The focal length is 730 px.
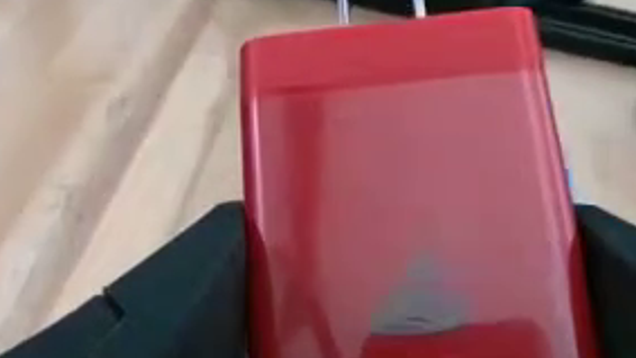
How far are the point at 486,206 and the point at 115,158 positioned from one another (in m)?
0.420

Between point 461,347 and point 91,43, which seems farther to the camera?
point 91,43

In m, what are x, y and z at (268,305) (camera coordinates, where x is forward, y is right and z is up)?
(0.100, -0.007, -0.017)

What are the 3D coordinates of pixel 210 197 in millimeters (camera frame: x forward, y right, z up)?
(476, -69, -11)

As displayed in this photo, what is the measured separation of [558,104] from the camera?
0.606m

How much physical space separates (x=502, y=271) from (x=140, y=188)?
0.402m

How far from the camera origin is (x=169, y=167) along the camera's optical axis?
0.489m

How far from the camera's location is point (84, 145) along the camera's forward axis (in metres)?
0.493

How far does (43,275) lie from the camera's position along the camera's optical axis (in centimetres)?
41.8

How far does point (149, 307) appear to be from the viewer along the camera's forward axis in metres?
0.075

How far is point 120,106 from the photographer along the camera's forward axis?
52.5 centimetres

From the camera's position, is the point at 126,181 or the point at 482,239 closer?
the point at 482,239

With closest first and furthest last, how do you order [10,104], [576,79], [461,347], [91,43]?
[461,347] < [10,104] < [91,43] < [576,79]

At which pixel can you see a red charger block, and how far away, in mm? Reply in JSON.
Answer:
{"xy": [414, 217], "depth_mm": 100}

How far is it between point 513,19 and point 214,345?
0.206 ft

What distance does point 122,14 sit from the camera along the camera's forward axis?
0.605 meters

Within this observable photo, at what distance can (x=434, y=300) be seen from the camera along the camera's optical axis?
0.097 meters
